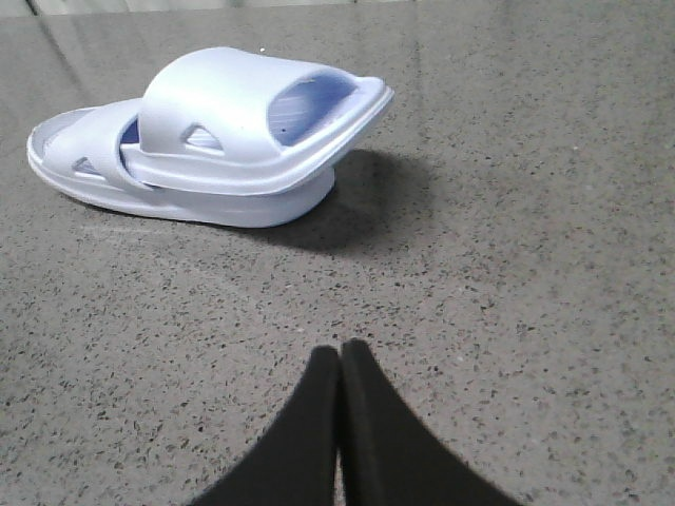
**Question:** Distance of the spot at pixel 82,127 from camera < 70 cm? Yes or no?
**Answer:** Yes.

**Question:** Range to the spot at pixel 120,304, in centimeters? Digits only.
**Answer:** 29.7

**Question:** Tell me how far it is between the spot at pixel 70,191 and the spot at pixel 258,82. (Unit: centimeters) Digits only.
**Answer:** 18.4

